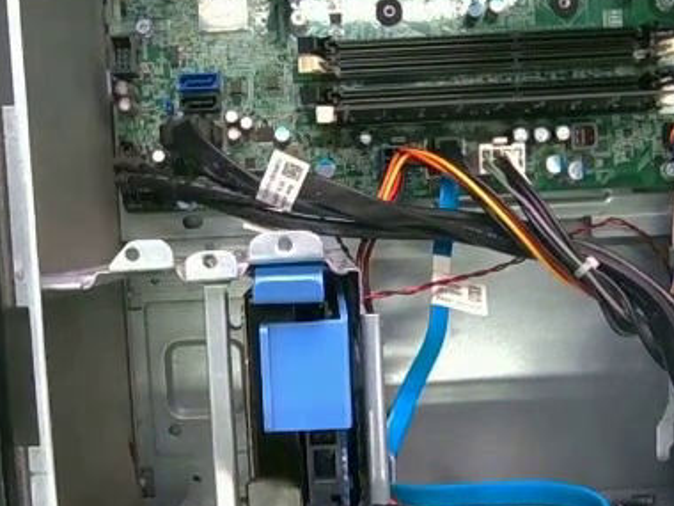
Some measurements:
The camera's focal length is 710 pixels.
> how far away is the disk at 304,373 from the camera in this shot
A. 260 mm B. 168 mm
B.
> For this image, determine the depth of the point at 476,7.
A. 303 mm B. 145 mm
A.
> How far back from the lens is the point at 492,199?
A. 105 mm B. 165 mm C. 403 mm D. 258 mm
D.
